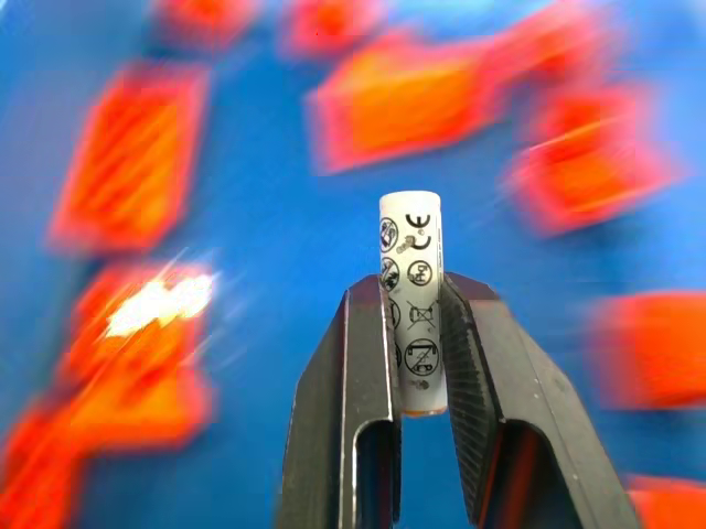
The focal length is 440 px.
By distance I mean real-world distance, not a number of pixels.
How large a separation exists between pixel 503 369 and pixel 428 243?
3.6 centimetres

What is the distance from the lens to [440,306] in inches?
3.60

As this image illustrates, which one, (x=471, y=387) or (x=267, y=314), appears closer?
(x=471, y=387)

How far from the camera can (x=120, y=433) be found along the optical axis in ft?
0.363

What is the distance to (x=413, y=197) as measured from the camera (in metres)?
0.095

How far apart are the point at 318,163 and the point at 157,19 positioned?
3.87 inches

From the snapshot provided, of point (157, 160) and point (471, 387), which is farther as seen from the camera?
point (157, 160)

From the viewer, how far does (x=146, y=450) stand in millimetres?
111

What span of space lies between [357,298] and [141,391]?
0.072m

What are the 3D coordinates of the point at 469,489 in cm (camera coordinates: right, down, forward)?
(1.9, 3.6, 6.9)

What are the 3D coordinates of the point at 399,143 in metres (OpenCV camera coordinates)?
(0.019, -0.045, 0.162)

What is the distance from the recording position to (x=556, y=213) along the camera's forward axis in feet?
0.492

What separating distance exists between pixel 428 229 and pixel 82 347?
0.099 m

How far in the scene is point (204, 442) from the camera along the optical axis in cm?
11.4

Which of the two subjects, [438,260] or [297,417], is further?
[438,260]

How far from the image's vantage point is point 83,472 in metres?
0.107

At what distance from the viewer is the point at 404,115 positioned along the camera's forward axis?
6.52 inches

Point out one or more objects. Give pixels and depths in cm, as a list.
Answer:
- battery [410,297]: 9.1 cm
